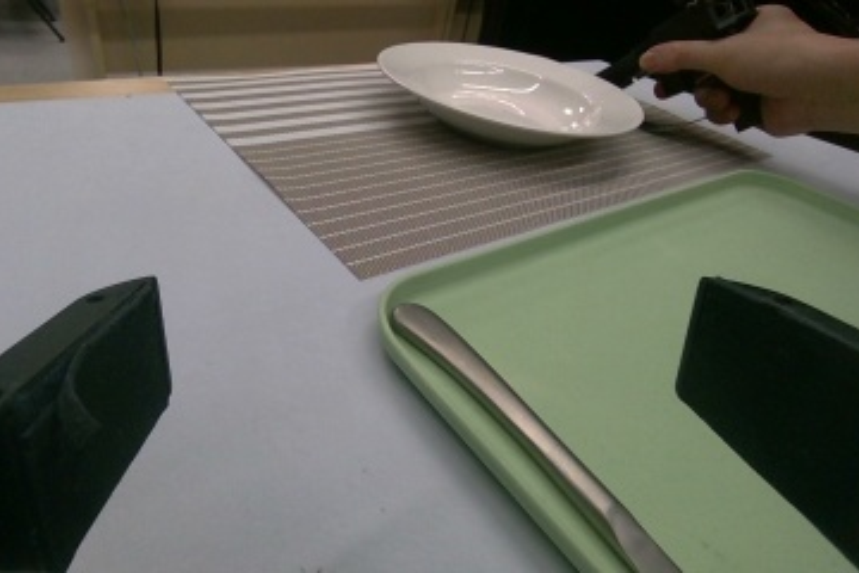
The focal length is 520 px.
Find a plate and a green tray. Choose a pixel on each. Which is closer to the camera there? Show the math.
Plate: at (509, 96), depth ≈ 47.5 cm
Green tray: at (569, 304), depth ≈ 24.6 cm
Comparison: 24.6 < 47.5
Answer: green tray
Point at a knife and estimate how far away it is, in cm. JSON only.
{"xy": [418, 325], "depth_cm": 20.9}
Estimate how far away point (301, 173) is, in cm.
32.0
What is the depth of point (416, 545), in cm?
14.9
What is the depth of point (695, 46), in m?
0.416
